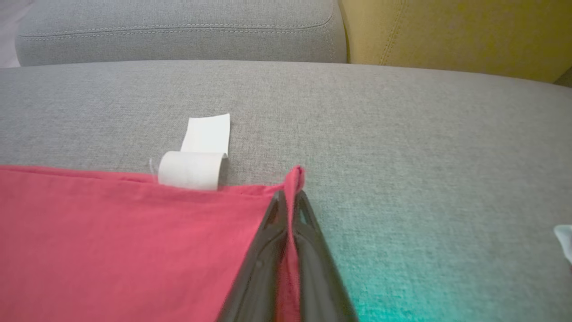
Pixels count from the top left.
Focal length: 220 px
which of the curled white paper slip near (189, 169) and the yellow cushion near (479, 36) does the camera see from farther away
The farther one is the yellow cushion.
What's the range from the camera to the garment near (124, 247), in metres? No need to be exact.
The garment near (124, 247) sits about 0.09 metres away.
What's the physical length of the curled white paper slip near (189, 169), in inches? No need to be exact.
That's around 1 inch.
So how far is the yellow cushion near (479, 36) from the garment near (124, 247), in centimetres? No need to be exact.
I'd say 39 centimetres.
